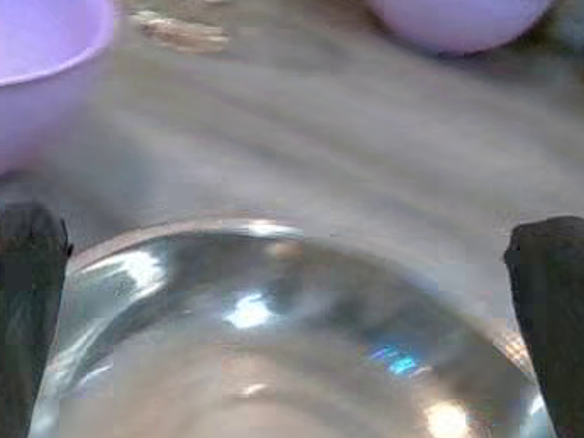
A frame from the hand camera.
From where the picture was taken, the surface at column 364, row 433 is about 17.9 centimetres away.
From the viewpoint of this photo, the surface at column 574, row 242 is 9.0 centimetres away.
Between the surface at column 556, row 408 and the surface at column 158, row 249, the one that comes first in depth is the surface at column 556, row 408.
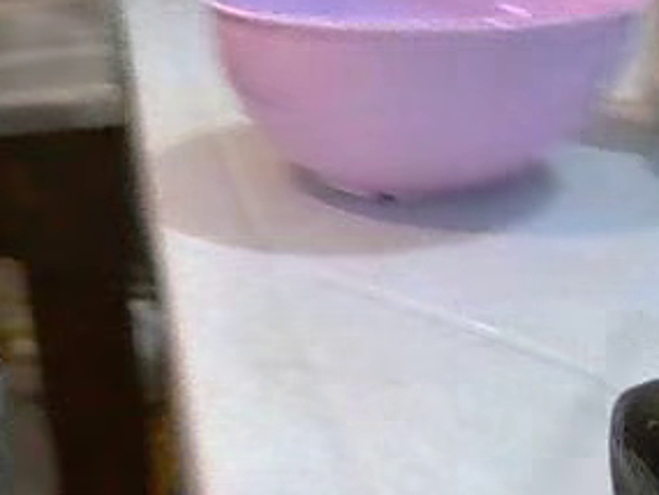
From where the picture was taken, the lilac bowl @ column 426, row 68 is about 26.7 centimetres away.
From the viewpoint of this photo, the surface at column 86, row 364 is 54.0 centimetres away.
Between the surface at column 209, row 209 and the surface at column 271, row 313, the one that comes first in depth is the surface at column 271, row 313.
